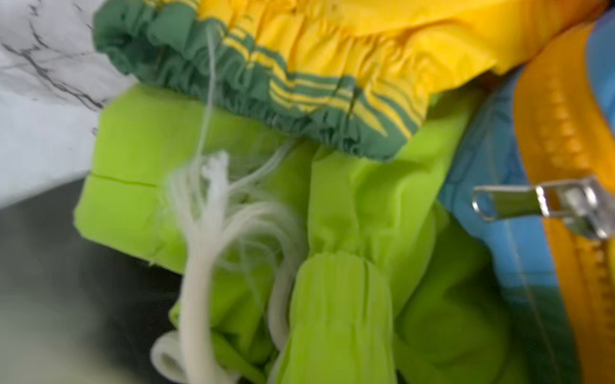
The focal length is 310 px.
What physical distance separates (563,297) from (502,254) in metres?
0.015

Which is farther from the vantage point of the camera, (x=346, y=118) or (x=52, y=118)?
(x=52, y=118)

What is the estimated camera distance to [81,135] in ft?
0.398

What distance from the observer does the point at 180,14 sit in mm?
72

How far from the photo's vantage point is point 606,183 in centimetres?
5.6

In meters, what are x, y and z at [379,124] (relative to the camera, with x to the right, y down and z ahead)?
(0.016, -0.014, 0.068)

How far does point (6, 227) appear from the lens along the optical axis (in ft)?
0.346

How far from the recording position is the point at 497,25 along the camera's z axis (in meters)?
0.074

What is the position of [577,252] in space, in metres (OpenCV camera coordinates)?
(0.056, 0.012, 0.061)

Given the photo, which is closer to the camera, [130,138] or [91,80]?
[130,138]

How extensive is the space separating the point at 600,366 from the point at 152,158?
11.1cm

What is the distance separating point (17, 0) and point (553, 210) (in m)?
0.174

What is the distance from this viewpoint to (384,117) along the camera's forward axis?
6.8 cm

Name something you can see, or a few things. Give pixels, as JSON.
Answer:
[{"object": "green cloth", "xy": [336, 331]}, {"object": "drawstrings", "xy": [202, 244]}]

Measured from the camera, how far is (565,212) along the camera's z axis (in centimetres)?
6.0

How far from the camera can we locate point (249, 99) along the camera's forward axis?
0.245ft
